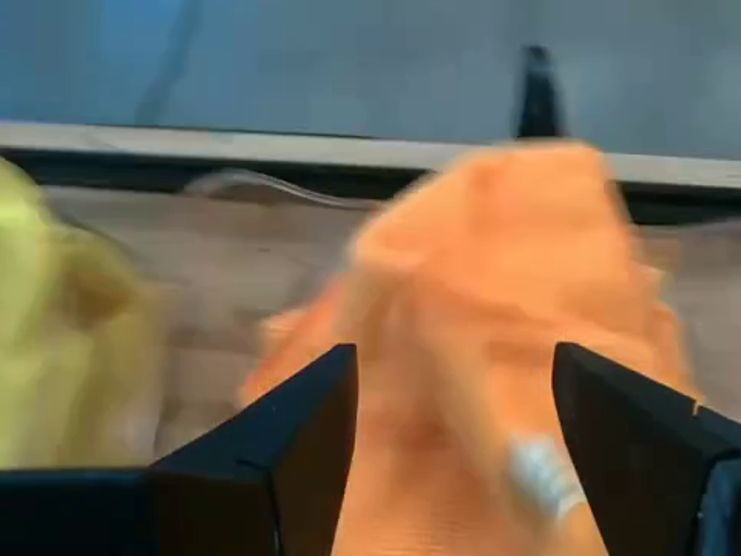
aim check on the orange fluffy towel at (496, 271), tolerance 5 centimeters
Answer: yes
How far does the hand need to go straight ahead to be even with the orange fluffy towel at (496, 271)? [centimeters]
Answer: It's 11 centimeters.
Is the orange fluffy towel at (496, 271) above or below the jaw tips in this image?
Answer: The orange fluffy towel at (496, 271) appears above the jaw tips in the image.
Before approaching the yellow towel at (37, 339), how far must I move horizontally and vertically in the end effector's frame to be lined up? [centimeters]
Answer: You'd move 18 centimeters to the left and 5 centimeters down.
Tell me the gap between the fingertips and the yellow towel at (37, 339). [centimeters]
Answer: Roughly 22 centimeters.
